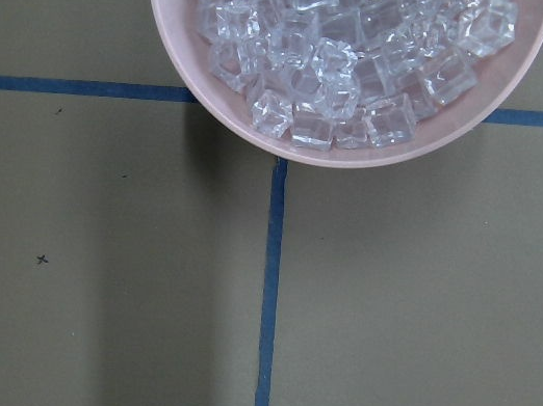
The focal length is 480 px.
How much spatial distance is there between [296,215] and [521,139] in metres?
0.164

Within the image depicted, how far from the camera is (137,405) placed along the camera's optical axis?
13.68 inches

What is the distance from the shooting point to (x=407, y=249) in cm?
34.0

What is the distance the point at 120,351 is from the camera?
34.7cm

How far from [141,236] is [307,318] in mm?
133

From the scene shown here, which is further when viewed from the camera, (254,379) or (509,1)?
(254,379)

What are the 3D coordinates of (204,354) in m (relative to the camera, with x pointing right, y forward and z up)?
(-0.049, 0.345, -0.110)

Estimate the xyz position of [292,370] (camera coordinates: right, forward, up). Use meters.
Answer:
(0.015, 0.344, -0.121)

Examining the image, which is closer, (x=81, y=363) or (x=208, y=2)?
(x=208, y=2)

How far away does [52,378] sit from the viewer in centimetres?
34.9

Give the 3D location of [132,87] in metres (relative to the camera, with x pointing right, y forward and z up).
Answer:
(-0.098, 0.343, 0.082)

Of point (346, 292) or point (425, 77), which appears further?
point (346, 292)

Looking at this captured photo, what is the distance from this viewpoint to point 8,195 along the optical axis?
34.8 cm

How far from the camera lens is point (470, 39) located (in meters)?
0.273

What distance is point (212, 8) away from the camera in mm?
281

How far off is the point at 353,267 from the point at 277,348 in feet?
0.263

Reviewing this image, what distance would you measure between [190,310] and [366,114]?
0.183 m

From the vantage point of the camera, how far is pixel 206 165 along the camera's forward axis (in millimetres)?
343

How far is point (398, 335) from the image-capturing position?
34.1cm

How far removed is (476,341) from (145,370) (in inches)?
9.42

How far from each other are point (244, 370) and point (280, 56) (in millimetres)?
217
